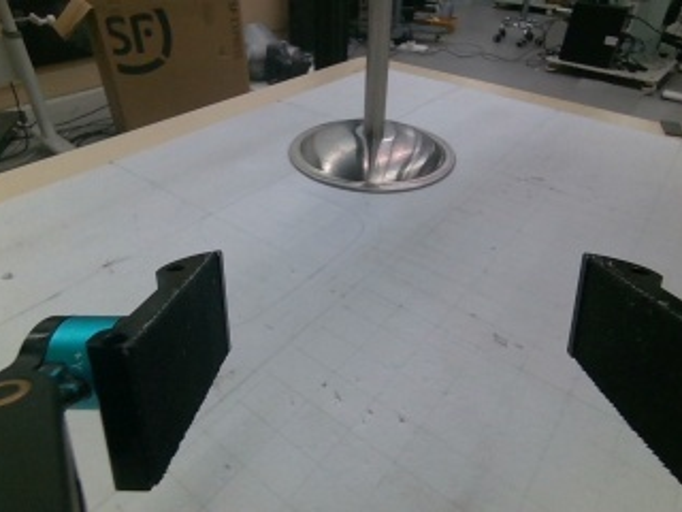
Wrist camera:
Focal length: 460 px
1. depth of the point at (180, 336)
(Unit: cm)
The depth is 8.3 centimeters.
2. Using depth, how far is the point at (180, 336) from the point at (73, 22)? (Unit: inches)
I get 76.8 inches.
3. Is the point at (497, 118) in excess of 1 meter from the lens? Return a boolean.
false
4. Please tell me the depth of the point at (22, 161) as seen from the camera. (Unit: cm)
Looks like 179.0 centimeters.
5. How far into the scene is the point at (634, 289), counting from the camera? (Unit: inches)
Somewhere near 3.3 inches.
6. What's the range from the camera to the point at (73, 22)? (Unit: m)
1.611 meters from the camera.
